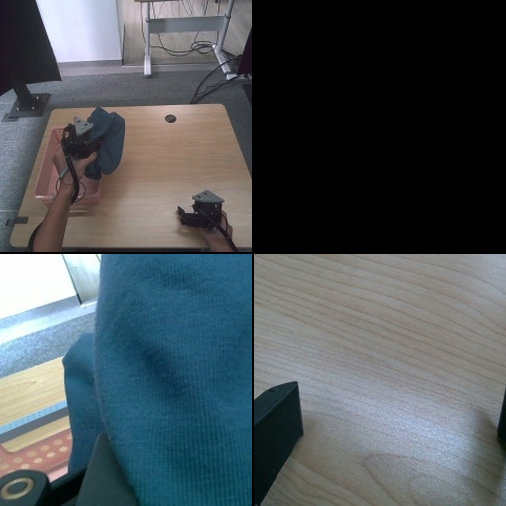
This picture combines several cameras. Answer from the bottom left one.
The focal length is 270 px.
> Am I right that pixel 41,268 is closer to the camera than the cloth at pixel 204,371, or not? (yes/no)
no
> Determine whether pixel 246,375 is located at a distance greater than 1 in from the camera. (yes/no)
yes
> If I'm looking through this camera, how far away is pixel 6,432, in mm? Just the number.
297
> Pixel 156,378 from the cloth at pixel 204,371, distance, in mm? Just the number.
12
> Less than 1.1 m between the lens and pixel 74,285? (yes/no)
no
